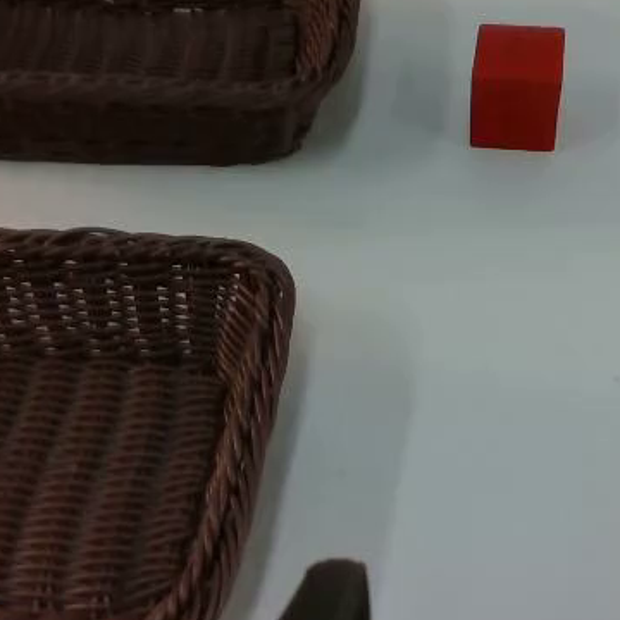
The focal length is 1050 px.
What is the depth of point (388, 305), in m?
0.52
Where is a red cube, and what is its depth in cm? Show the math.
Pixel: (519, 83)
Edges: (513, 148), (520, 26)
Size in pixels = √((520 - 513)² + (148 - 26)²) = 122 px
True size ≈ 6.7 cm
Distance from the camera = focal length · true size / size in pixels = 1050 · 6.7 / 122 = 57.7 cm
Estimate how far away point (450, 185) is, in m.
0.58
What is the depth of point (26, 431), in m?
0.47
